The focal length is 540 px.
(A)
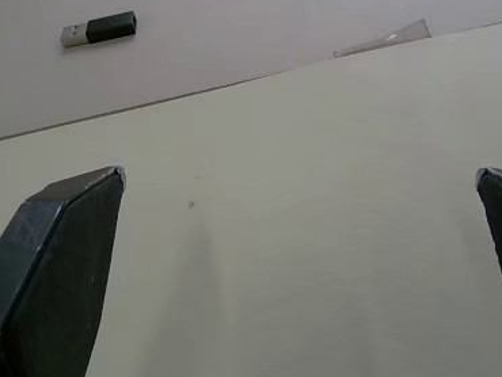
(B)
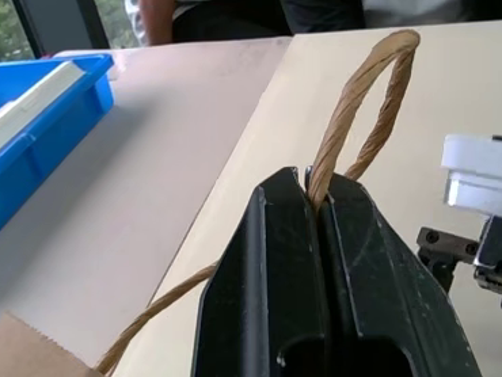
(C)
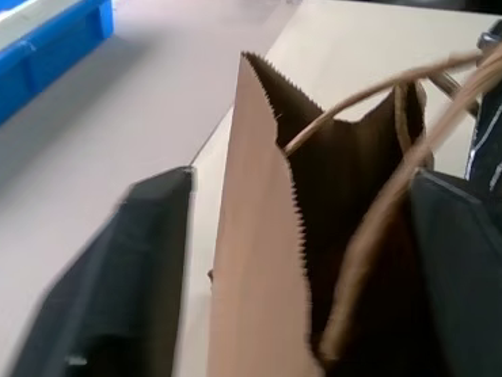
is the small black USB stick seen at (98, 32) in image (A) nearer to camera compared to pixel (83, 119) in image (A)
no
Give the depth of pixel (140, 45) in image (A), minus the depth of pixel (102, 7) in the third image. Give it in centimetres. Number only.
-28.9
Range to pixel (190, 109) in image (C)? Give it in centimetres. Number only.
44.9
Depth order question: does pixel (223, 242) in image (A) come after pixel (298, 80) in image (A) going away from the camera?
no
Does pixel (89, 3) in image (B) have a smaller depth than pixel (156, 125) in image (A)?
no
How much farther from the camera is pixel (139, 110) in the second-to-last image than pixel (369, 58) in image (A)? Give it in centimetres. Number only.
38.7
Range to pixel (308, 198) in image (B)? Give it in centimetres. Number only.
8.3
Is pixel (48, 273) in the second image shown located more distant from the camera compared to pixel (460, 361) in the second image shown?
yes
